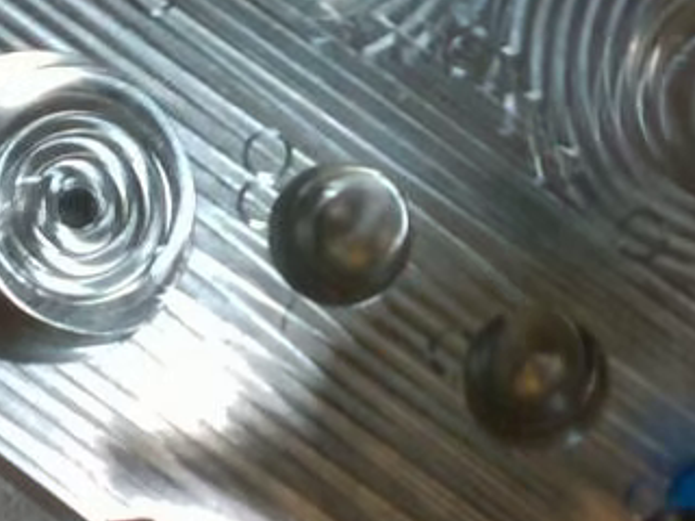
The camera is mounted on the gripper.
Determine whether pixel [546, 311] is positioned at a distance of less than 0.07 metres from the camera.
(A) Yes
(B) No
B
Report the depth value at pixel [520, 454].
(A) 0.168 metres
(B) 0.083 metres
A
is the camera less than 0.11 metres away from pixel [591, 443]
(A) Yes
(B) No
B
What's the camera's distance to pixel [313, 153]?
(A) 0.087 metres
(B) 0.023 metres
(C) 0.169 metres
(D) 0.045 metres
C
